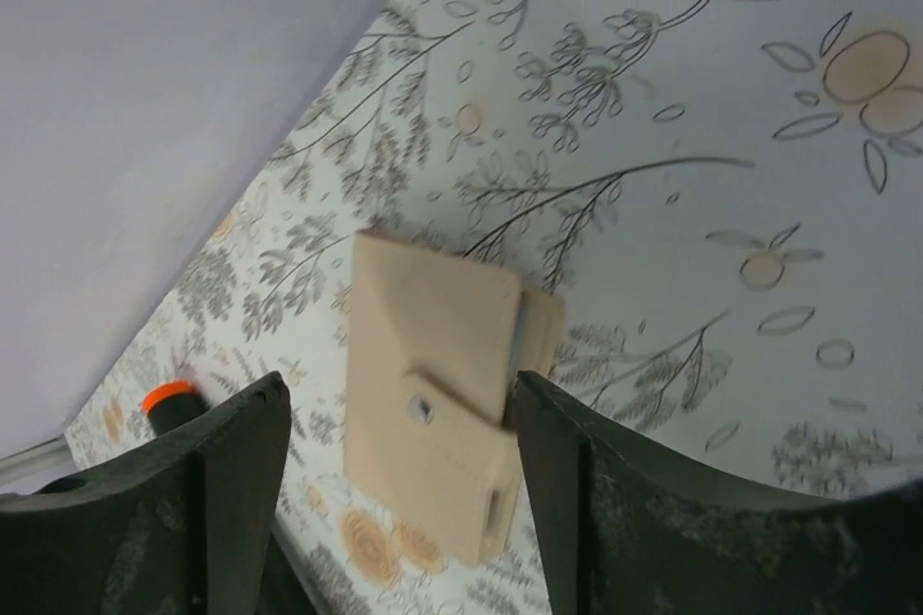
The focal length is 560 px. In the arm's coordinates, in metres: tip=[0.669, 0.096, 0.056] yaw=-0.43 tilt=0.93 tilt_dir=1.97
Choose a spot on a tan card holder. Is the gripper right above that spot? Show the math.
Tan card holder: pixel (454, 327)
Spot straight below the gripper: (470, 353)
Offset right in the image ≈ -0.006 m
Offset up in the image ≈ 0.007 m
Image right, in the arm's axes = (cos(yaw), sin(yaw)) = (cos(-0.43), sin(-0.43)) = (0.909, -0.417)
Image up, in the arm's axes = (-sin(yaw), cos(yaw)) = (0.417, 0.909)
Move = offset right × image right + offset up × image up = -0.006 × (0.909, -0.417) + 0.007 × (0.417, 0.909) = (-0.003, 0.009) m
Target = tip + move = (0.669, 0.096) + (-0.003, 0.009) = (0.666, 0.105) m
Distance to move = √((-0.003)² + 0.009²) = 0.009 m
Lined up (within 0.02 m)? 0.009 < 0.02, so yes
